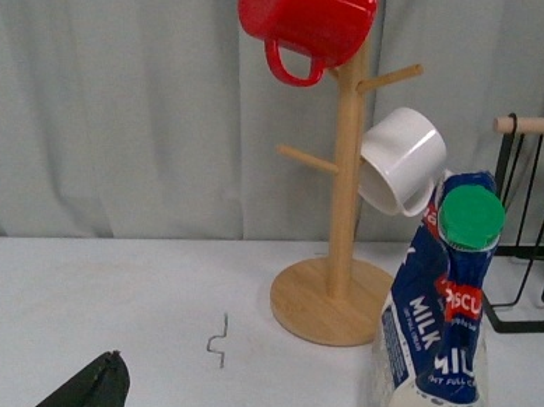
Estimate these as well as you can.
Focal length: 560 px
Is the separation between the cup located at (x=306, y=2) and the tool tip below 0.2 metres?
no
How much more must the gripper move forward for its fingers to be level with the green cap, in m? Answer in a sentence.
Along where the gripper points, the separation between its tips and the green cap is 0.16 metres.
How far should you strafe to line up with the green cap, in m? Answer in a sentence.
To line the gripper up with the green cap, it needs to move 0.08 metres to the right.
